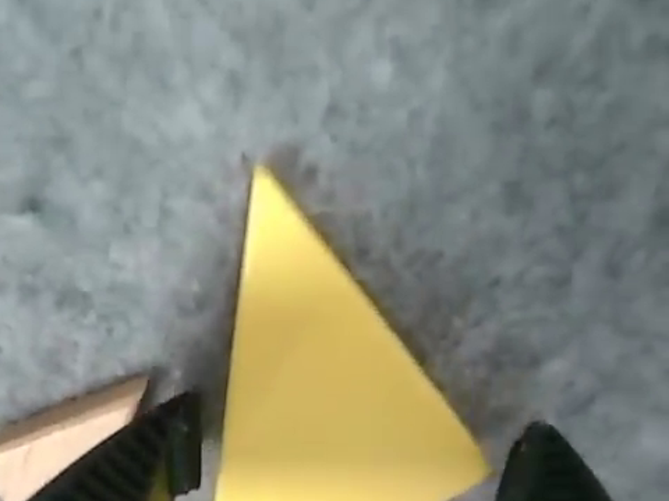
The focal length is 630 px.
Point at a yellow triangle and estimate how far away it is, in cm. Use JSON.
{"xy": [343, 446], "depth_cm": 11.4}
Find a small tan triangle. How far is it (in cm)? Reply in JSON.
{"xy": [24, 455], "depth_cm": 11.6}
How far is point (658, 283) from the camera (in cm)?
10.7
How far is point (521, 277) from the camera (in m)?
0.107
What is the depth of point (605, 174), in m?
0.101
